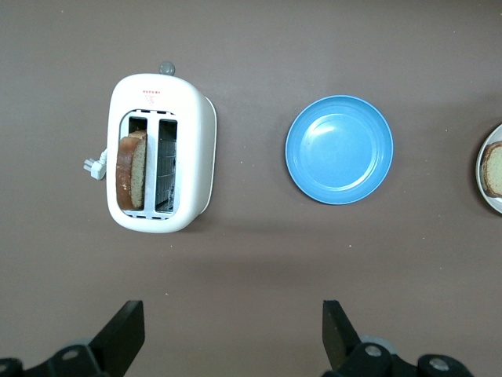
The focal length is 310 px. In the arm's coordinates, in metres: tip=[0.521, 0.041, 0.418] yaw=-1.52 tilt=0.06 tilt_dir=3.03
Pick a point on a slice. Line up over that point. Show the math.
Slice: at (131, 156)
Where the gripper would land: (250, 190)
Error right in the picture: about -0.141 m
Error up in the picture: about 0.075 m
Picture right, in the arm's axes = (cos(yaw), sin(yaw)) = (cos(-1.52), sin(-1.52)) = (0.051, -0.999)
Picture up, in the arm's axes = (-sin(yaw), cos(yaw)) = (0.999, 0.051)
Move = error right * picture right + error up * picture up = -0.141 * (0.051, -0.999) + 0.075 * (0.999, 0.051) = (0.068, 0.145) m
Goal = tip + move = (0.521, 0.041) + (0.068, 0.145) = (0.589, 0.186) m
Distance to move = sqrt(0.068^2 + 0.145^2) = 0.160 m
Lined up already (within 0.02 m)? 0.160 >= 0.02, so no
